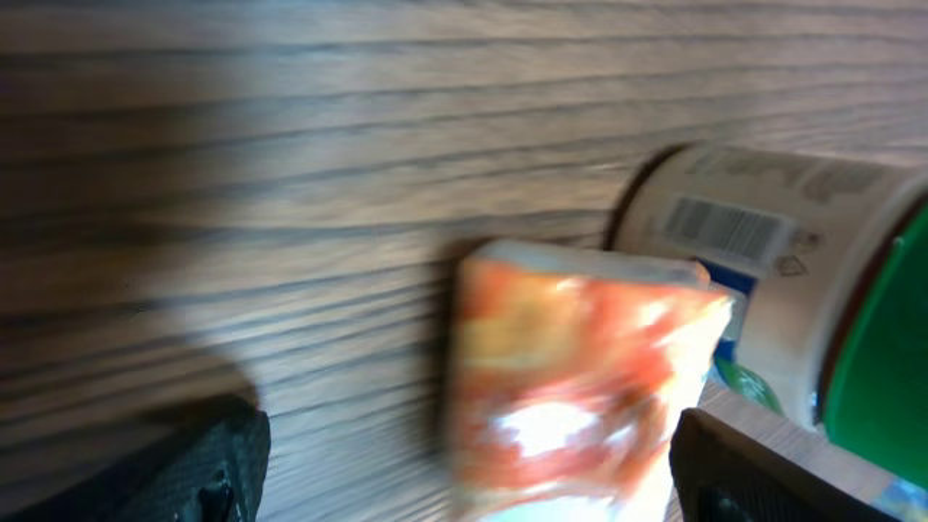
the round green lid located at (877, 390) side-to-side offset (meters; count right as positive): +0.080
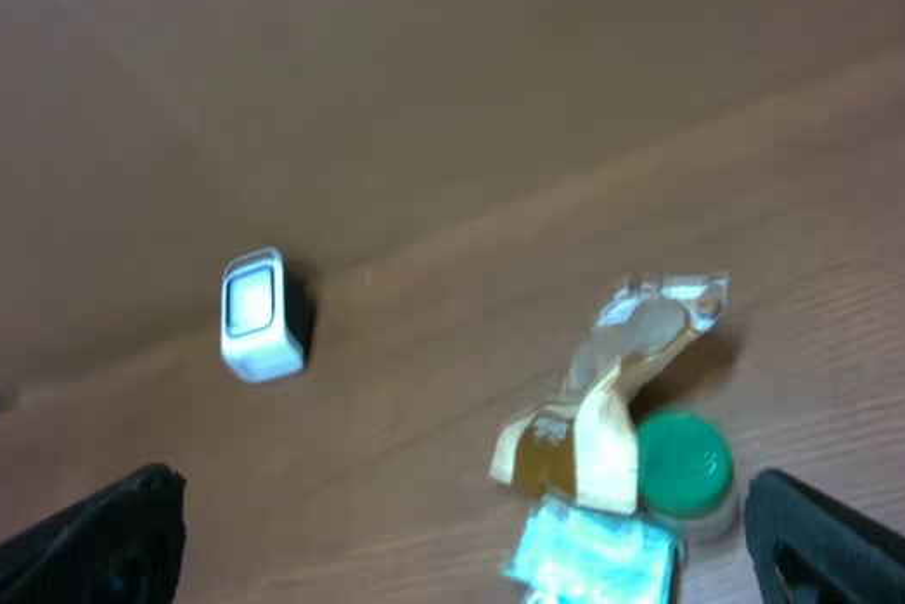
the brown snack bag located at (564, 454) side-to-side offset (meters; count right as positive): +0.059
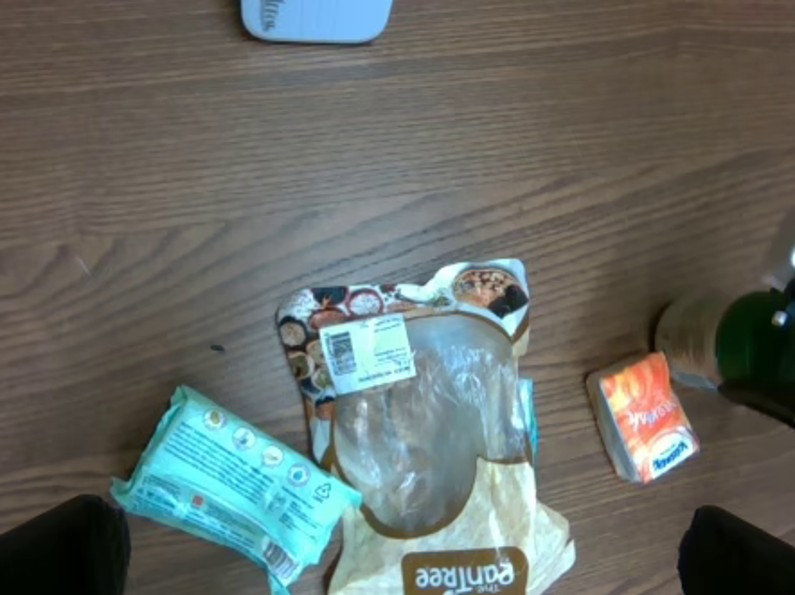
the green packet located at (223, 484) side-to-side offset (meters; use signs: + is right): -0.097
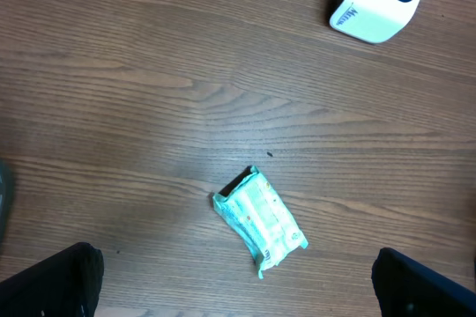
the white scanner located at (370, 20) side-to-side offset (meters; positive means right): +0.169
